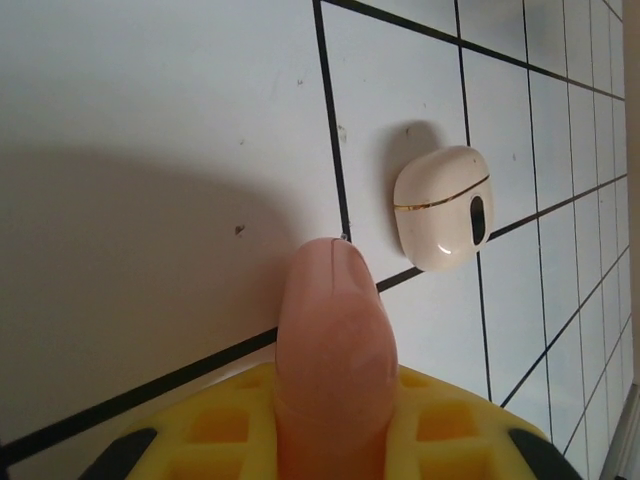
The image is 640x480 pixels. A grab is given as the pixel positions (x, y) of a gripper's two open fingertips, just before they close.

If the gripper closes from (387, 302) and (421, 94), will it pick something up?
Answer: No

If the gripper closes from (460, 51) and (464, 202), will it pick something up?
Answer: No

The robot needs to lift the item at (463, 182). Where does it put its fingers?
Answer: [[423, 122], [432, 294]]

